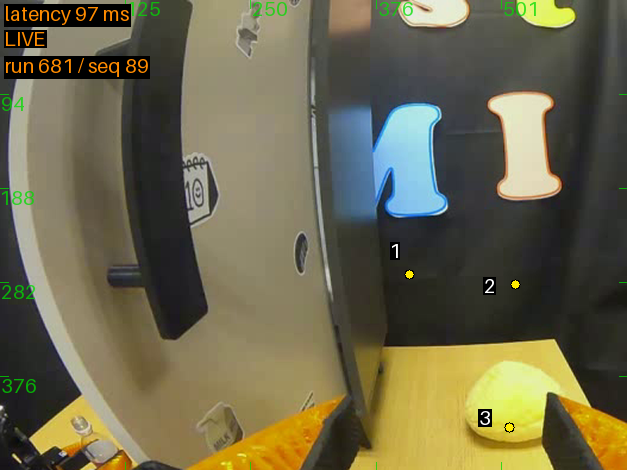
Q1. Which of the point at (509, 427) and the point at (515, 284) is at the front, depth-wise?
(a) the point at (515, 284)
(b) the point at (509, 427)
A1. b

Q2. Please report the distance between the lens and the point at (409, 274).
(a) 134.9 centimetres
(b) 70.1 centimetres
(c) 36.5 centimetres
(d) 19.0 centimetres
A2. c

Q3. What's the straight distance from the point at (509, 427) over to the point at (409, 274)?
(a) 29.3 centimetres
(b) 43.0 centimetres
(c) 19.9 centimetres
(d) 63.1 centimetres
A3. c

